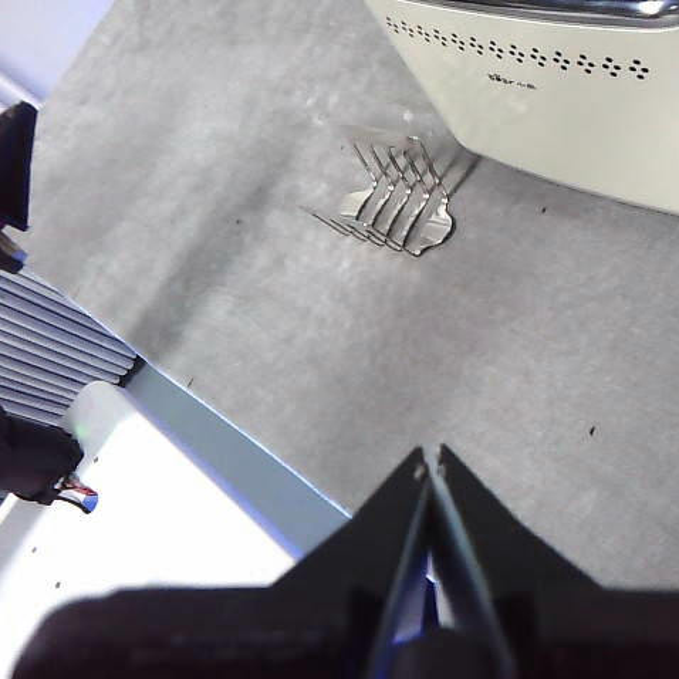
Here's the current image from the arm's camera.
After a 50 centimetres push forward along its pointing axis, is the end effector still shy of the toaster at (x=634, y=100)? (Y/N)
N

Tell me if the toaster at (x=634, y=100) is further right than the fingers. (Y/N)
Y

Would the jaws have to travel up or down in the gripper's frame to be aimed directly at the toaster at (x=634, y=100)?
up

